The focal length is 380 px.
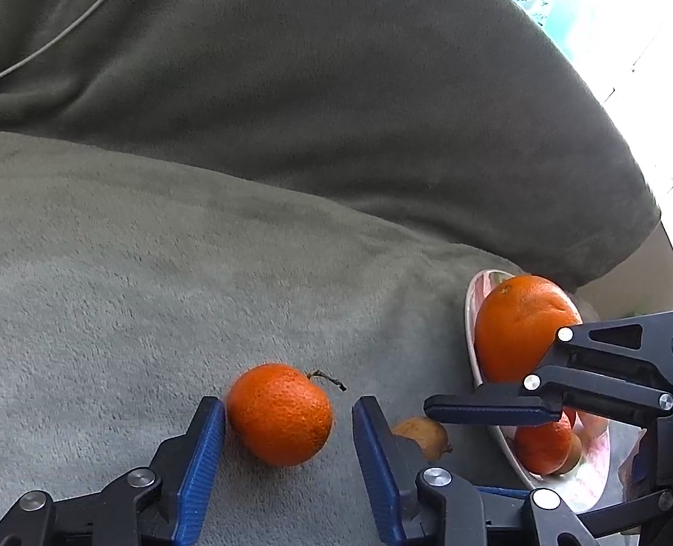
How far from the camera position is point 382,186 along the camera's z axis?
11.37 inches

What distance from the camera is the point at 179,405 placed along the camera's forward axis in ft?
0.388

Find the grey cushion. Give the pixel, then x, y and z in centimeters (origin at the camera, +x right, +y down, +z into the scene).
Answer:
(21, 301), at (-11.6, 0.8, 10.3)

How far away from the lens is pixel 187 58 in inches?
7.12

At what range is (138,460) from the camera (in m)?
0.099

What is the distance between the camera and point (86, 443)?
92 millimetres

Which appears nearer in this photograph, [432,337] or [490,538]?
[490,538]

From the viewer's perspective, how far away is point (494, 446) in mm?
188

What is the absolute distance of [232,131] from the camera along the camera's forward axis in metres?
0.226

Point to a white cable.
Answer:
[9, 69]

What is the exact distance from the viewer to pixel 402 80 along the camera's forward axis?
0.223m

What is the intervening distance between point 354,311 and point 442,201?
0.167 m

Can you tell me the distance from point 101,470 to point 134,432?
18 millimetres

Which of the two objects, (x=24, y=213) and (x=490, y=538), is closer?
(x=490, y=538)

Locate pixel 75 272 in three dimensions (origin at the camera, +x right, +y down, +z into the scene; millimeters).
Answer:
(-103, -3, 123)

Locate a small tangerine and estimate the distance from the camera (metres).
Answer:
(279,413), 0.108 metres

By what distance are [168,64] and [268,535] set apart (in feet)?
0.787

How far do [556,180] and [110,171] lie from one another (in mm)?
362

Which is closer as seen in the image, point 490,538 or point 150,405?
point 490,538

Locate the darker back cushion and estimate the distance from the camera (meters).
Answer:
(297, 118), 0.231 meters

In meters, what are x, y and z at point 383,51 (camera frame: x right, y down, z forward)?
(0.033, -0.139, 0.205)
